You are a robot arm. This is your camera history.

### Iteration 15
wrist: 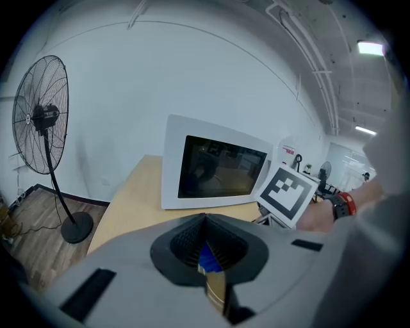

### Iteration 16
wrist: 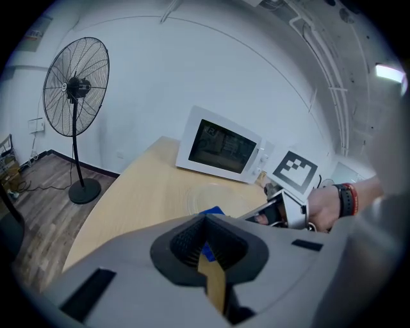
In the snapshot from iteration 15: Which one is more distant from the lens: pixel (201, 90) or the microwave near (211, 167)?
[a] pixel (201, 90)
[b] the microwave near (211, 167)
a
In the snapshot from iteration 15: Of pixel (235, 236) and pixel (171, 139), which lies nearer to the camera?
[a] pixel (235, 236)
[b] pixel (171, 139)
a
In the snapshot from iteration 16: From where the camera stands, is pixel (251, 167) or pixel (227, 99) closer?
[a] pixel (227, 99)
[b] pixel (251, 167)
b
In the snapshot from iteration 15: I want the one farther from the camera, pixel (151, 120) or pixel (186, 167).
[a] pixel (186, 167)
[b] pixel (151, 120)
b
